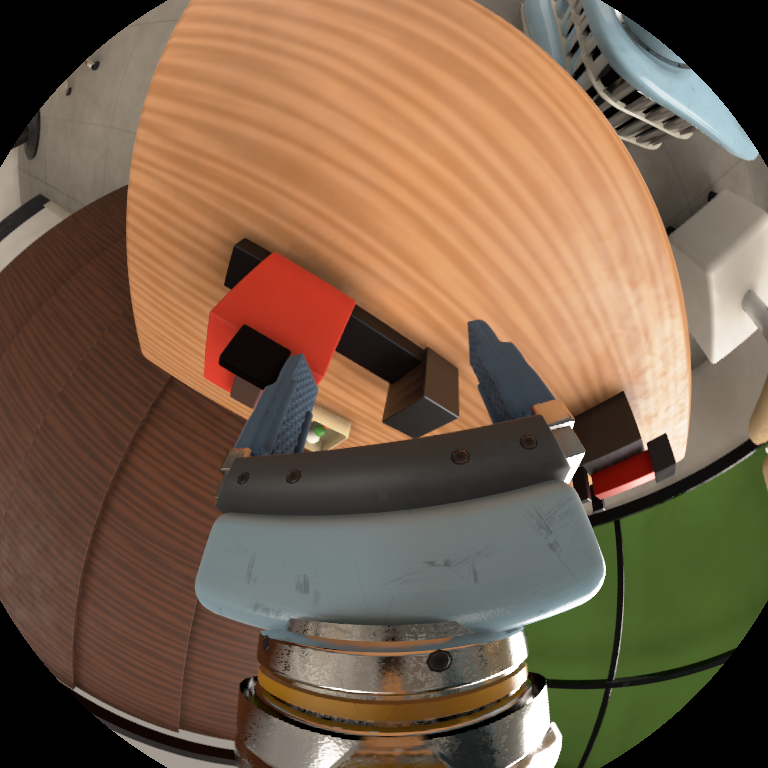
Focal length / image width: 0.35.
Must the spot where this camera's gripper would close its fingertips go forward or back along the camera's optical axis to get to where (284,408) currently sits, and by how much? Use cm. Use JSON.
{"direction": "back", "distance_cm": 4.0}

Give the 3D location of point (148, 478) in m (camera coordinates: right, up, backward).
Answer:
(-0.521, -0.209, -0.397)

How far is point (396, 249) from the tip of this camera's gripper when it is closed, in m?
0.11

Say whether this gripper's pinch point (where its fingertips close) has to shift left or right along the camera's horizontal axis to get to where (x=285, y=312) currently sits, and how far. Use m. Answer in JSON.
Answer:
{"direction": "left", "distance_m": 0.073}

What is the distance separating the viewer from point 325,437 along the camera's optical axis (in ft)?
1.62

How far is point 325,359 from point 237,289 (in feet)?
0.27

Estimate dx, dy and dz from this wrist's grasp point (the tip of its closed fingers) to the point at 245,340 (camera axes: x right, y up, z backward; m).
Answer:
(-0.082, 0.010, 0.015)

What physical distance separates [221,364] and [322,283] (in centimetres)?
12.2

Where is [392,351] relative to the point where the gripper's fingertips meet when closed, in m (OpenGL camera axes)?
(0.007, 0.018, -0.121)

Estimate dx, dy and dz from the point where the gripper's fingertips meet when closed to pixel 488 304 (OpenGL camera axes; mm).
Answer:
(97, 60, -79)

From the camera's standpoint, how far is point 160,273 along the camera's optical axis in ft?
0.81

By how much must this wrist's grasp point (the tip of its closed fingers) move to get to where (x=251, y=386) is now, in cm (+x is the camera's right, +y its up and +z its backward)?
(-9.9, -1.7, -2.5)

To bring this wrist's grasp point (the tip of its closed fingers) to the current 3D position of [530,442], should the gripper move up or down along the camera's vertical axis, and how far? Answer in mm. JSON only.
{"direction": "down", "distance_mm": 30}

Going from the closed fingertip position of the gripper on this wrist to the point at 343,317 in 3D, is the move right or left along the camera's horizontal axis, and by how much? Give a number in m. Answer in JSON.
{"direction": "left", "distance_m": 0.035}

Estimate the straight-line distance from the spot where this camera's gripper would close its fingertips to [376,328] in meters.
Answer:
0.11

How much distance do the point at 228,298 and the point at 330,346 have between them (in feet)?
0.27

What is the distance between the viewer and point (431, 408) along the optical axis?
25.4cm

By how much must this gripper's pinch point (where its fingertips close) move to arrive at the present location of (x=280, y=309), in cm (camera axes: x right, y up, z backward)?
(-7.7, 3.8, -2.4)

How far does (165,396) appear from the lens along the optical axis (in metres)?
0.50

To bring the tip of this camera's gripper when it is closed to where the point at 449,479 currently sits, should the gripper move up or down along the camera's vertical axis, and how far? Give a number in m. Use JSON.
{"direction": "down", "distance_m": 0.037}
